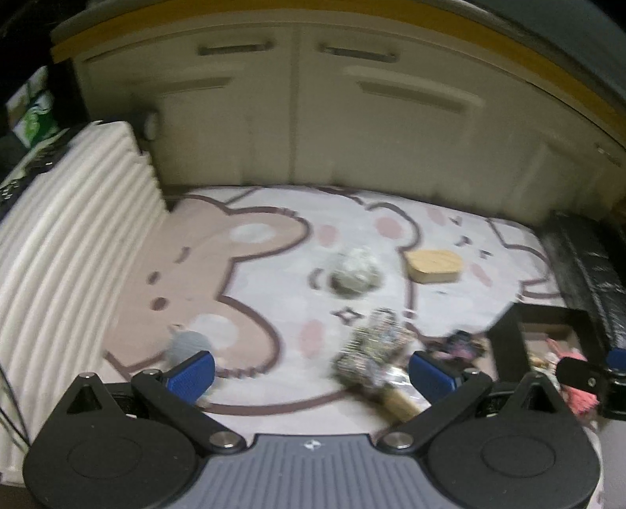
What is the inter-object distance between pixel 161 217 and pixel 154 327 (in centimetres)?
21.6

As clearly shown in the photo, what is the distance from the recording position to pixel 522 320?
1.063 ft

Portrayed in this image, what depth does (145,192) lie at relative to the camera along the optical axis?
0.396 metres

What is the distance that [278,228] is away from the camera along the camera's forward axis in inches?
17.53

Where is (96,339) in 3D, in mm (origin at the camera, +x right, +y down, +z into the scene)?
(-277, 101, 286)

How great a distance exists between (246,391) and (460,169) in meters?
0.476

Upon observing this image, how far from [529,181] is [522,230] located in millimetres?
112

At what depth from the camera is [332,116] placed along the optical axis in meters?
0.408

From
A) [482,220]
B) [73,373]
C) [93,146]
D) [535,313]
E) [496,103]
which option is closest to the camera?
[73,373]

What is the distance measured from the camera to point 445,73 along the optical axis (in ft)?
1.075

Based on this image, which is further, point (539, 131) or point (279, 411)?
point (539, 131)

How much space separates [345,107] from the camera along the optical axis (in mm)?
395

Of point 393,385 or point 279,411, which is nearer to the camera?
point 393,385

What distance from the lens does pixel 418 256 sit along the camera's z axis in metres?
0.402

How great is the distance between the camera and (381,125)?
0.412 m

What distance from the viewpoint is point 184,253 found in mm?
407

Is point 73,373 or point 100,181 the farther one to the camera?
point 100,181

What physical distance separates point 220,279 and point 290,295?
0.098 m

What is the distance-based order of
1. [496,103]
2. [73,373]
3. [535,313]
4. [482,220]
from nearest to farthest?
[73,373] < [535,313] < [496,103] < [482,220]

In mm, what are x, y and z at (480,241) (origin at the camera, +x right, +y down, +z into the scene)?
(303, -30, 468)

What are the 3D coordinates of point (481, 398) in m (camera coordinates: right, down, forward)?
(0.054, 0.044, 0.074)

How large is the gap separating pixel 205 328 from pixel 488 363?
0.364m

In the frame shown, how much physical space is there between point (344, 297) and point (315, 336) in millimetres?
67
